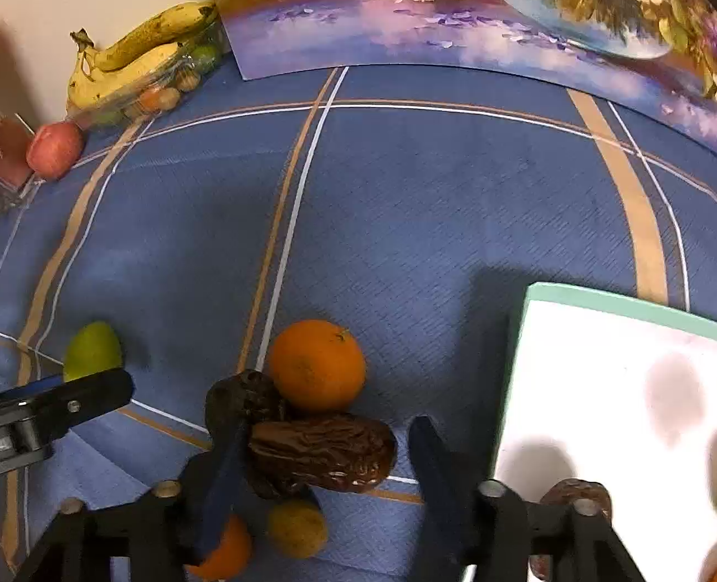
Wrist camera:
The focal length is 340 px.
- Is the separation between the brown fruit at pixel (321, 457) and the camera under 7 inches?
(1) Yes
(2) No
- 1
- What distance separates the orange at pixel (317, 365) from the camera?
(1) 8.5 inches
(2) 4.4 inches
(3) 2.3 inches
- 2
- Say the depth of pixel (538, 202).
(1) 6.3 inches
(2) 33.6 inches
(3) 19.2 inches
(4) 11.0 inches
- 1
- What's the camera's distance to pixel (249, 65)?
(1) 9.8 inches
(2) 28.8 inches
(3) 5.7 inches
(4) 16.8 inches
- 1
